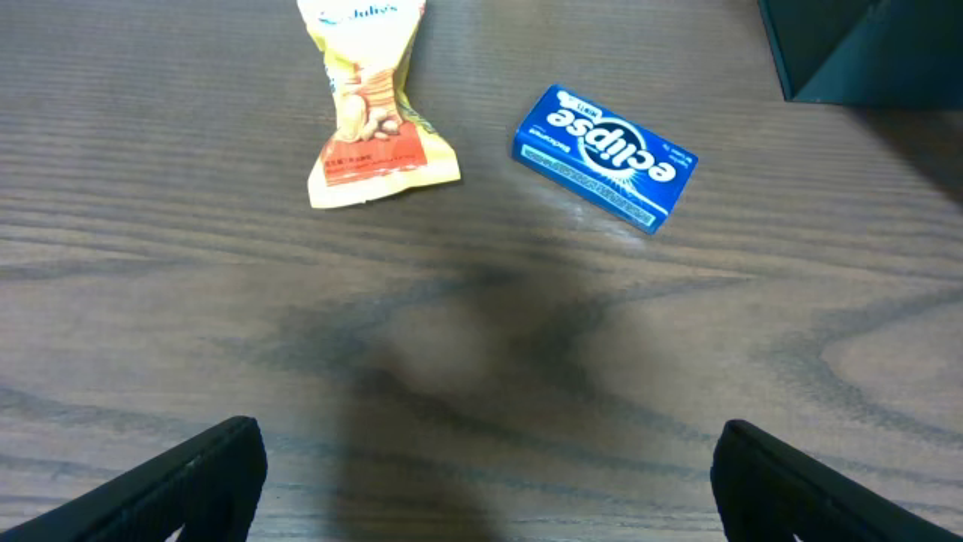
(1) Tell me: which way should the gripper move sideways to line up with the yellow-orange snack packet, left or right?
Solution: Left.
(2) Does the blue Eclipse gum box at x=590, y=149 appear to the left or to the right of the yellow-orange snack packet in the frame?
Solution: Right.
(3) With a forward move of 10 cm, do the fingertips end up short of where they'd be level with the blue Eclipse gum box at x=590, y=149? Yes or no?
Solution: Yes.
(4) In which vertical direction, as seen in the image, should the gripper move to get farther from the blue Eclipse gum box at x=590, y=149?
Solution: Down.
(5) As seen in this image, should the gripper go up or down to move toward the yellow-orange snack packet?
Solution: Up.
